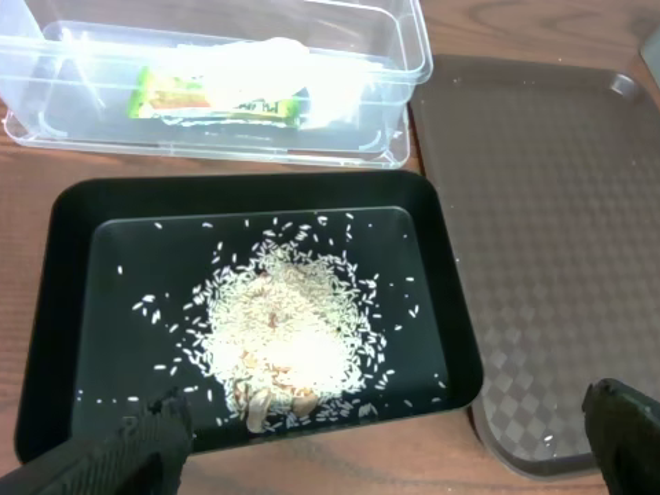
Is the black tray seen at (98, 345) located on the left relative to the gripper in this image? yes
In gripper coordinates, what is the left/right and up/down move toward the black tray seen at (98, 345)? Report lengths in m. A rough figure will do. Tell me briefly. Shift 0.19 metres left and 0.11 metres down.
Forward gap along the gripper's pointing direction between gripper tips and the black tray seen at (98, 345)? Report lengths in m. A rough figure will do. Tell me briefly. About 0.16 metres along the axis.
